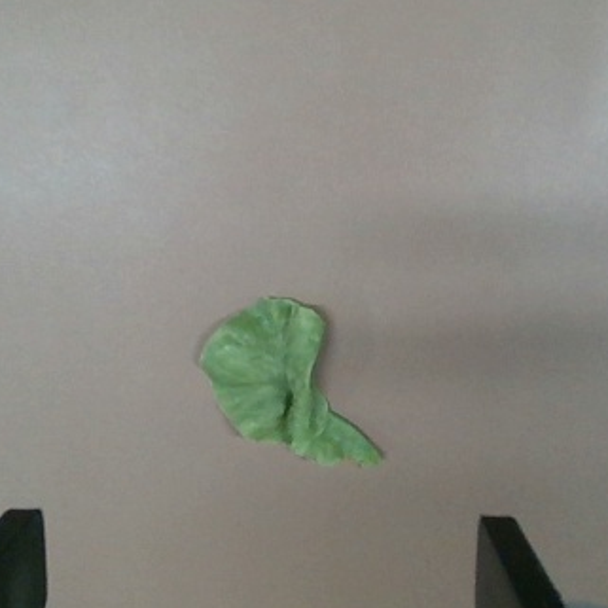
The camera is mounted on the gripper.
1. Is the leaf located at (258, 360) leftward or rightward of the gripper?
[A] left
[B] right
A
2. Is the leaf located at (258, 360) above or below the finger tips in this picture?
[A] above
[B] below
A
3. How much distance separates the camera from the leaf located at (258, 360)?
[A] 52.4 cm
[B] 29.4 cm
A
